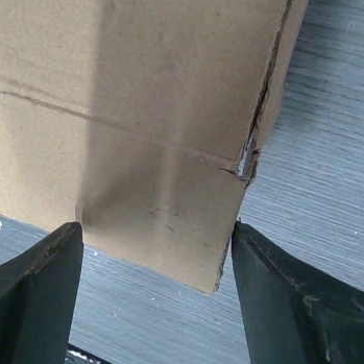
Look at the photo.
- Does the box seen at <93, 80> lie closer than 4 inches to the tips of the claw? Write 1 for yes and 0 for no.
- 1
